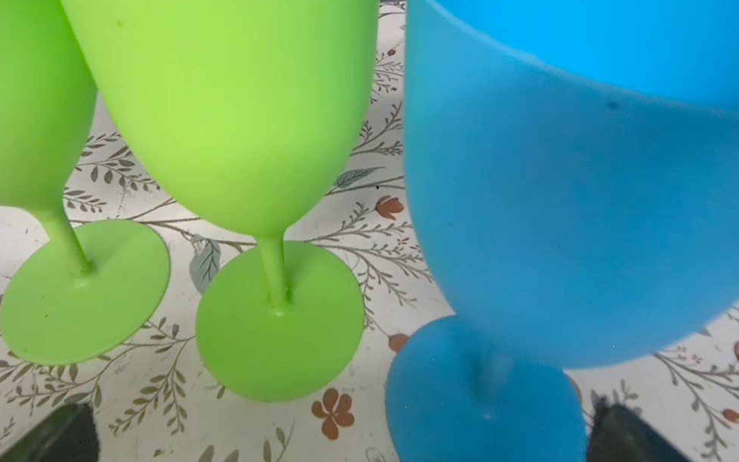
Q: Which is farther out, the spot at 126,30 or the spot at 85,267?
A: the spot at 85,267
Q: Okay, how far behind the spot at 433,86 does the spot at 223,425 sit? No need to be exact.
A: 122 mm
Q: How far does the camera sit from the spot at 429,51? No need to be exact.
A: 79 mm
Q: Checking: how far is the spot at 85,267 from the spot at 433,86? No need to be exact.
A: 209 mm
